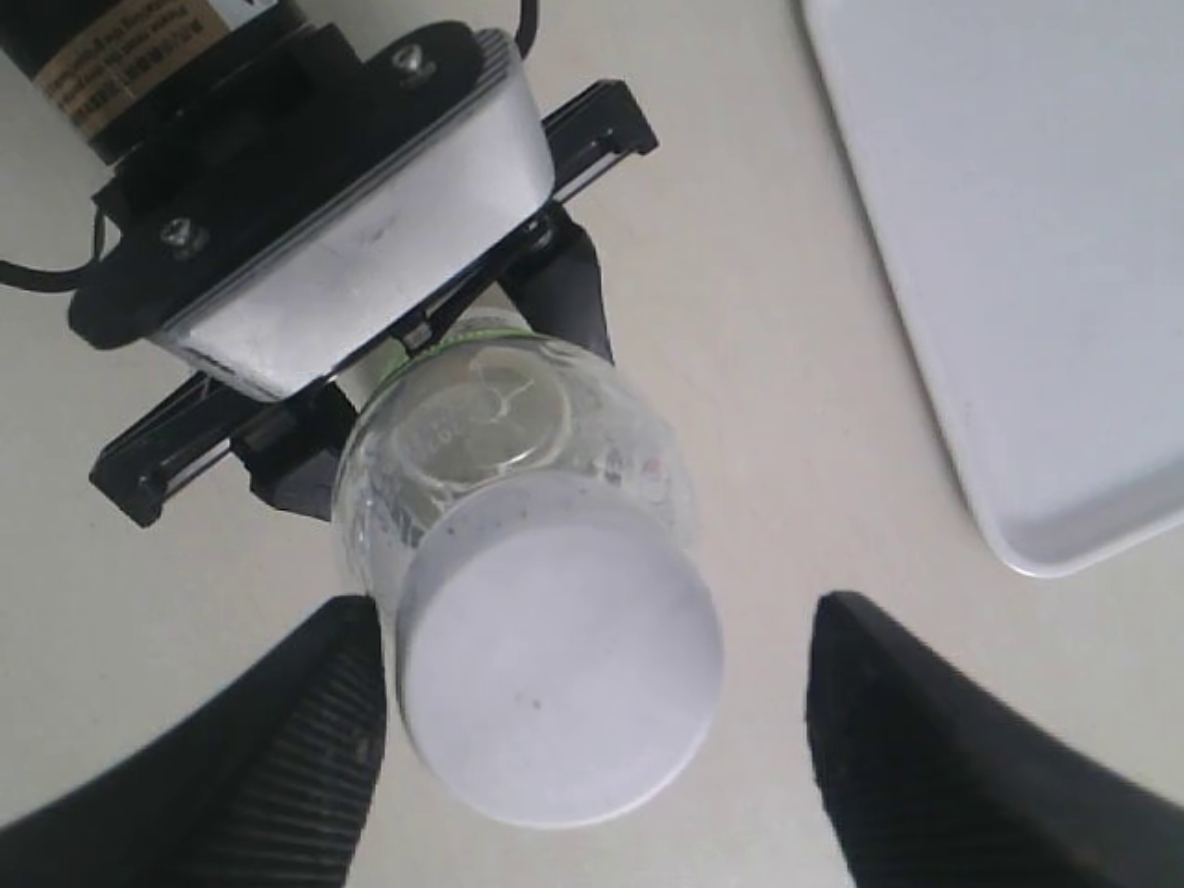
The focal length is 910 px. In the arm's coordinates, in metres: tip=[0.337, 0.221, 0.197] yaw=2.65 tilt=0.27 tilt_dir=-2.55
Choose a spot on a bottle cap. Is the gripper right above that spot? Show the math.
Bottle cap: at (561, 694)
Going straight down, the gripper lands at: (601, 661)
Offset right in the image ≈ -0.007 m
Offset up in the image ≈ 0.002 m
Image right, in the arm's axes = (cos(yaw), sin(yaw)) = (cos(2.65), sin(2.65)) = (-0.882, 0.472)
Image up, in the arm's axes = (-sin(yaw), cos(yaw)) = (-0.472, -0.882)
Move = offset right × image right + offset up × image up = -0.007 × (-0.882, 0.472) + 0.002 × (-0.472, -0.882) = (0.005, -0.005) m
New position = tip + move = (0.337, 0.221) + (0.005, -0.005) = (0.342, 0.216) m
Length of the move = √(0.005² + (-0.005)²) = 0.007 m
Lined up (within 0.02 m)? 0.007 < 0.02, so yes
